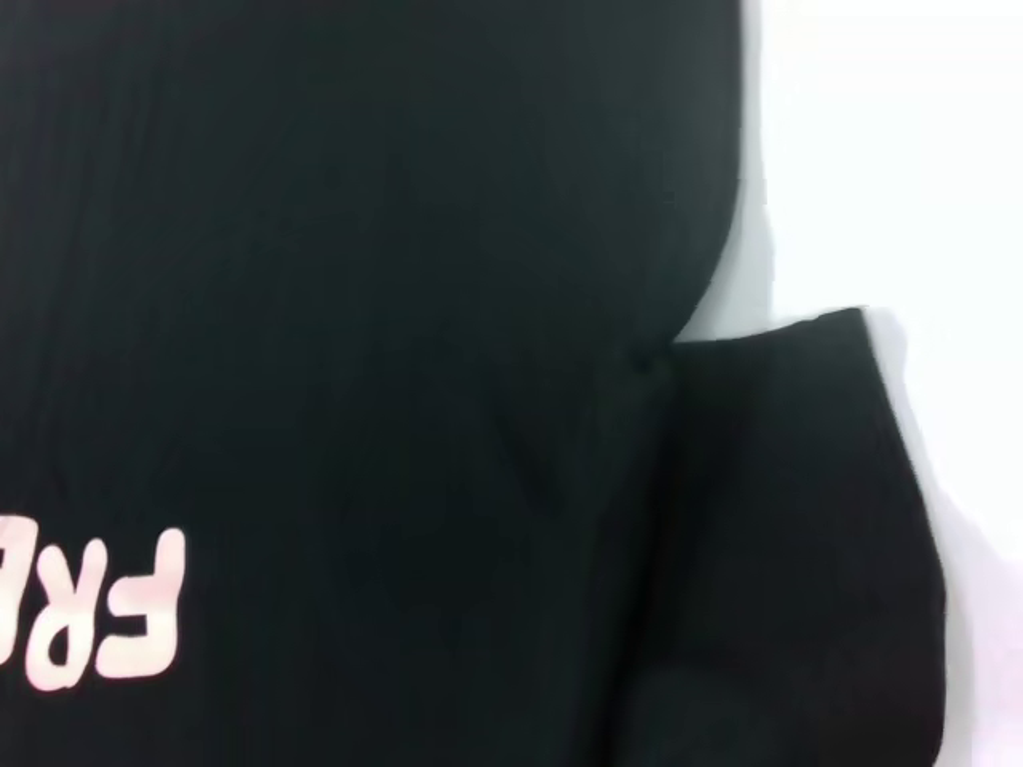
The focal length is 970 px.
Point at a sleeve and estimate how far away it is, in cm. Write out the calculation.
Position in the image: (800, 528)
Opposite edges: (654, 538), (934, 538)
Apparent span = 934 - 654 = 280 px
Real span ≈ 6.6 cm
Distance = focal length × real span / apparent span = 970 × 6.6 / 280 = 22.9 cm
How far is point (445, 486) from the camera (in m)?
0.284
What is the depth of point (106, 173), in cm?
40.8
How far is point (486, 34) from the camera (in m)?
0.332
